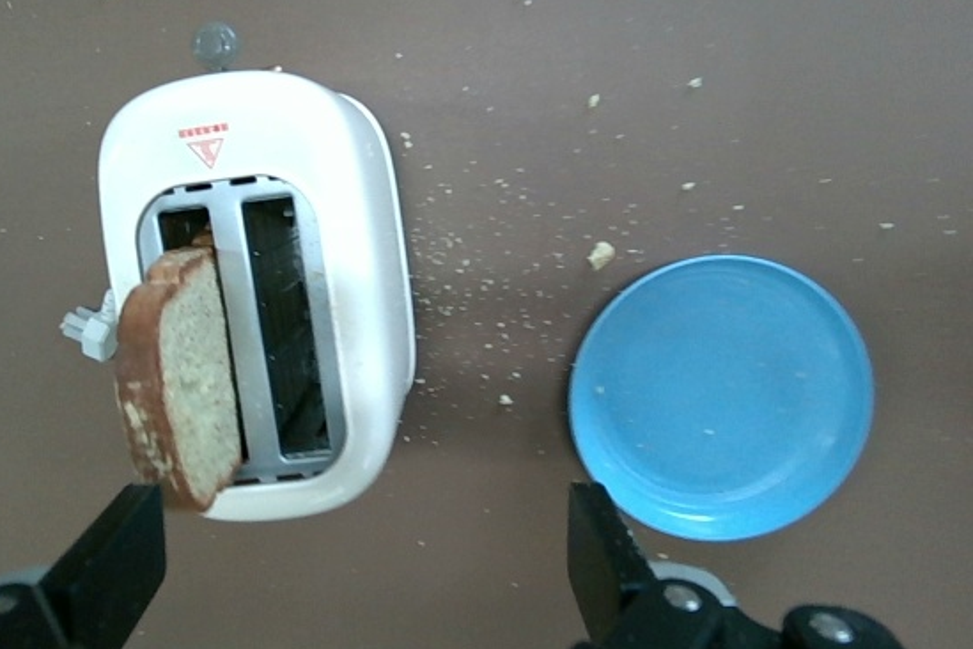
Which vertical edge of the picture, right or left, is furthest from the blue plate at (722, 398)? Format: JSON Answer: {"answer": "left"}
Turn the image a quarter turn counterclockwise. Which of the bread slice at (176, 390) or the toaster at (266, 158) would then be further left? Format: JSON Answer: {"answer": "the toaster"}
